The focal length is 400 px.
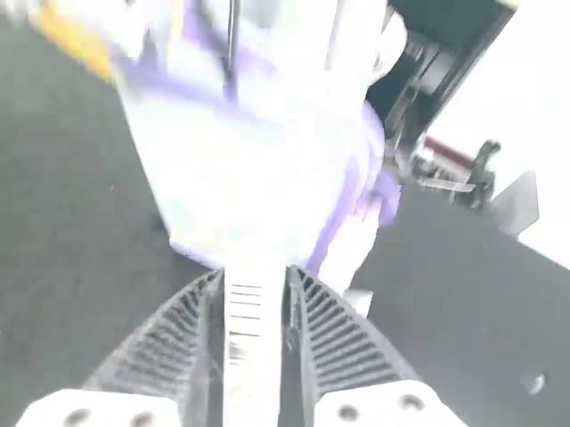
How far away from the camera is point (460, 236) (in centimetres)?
39.6

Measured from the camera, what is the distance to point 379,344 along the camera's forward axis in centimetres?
9.2

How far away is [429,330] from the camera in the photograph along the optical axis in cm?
32.5

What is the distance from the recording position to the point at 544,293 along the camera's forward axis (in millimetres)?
382

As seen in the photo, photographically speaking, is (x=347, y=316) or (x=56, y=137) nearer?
(x=347, y=316)

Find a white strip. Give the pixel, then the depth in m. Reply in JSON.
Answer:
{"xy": [251, 334], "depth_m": 0.124}

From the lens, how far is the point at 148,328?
3.83 inches

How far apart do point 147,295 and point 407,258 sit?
0.222 m

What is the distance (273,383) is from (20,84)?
0.367m

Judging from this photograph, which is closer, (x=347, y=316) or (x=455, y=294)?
(x=347, y=316)

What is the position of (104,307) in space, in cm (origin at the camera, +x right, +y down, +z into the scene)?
(-11.9, 6.6, 27.7)

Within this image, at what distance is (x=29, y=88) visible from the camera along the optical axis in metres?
0.361

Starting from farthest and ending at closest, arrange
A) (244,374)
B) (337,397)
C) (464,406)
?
(464,406), (244,374), (337,397)

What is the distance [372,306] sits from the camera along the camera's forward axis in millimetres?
326

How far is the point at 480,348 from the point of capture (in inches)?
12.92

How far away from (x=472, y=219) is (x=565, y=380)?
0.161 metres

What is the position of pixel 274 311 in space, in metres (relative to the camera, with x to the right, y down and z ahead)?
(-0.001, 0.031, 0.123)

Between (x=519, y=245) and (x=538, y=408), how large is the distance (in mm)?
162
